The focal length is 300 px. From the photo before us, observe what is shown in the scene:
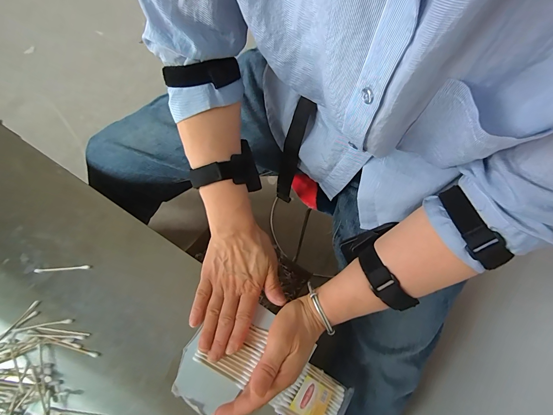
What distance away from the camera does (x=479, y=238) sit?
25.7 centimetres

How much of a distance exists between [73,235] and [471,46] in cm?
49.7

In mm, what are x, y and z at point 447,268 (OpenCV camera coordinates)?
(159, 57, 277)

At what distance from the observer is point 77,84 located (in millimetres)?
1139

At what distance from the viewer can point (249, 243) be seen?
0.372 meters

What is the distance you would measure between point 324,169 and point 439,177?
136 mm

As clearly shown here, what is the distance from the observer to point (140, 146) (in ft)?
1.524

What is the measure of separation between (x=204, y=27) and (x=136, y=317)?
0.352m

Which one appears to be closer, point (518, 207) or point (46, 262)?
point (518, 207)

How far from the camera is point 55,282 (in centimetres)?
39.9

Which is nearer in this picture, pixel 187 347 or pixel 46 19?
pixel 187 347

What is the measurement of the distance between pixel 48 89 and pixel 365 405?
141.9 centimetres

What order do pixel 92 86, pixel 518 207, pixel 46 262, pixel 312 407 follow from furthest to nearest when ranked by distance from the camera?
pixel 92 86 → pixel 46 262 → pixel 312 407 → pixel 518 207

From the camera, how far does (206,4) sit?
260mm

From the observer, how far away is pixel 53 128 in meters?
1.088

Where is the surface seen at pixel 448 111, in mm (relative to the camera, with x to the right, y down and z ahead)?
(127, -71, 221)

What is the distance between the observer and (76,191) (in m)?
0.451

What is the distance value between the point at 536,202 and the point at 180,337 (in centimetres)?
38.9

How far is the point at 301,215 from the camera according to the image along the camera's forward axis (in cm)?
95.6

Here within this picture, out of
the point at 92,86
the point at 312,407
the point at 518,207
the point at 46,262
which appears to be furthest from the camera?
the point at 92,86

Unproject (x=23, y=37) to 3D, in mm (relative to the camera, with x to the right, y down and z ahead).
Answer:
(-976, -654, 1150)

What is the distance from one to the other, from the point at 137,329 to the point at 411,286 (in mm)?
334
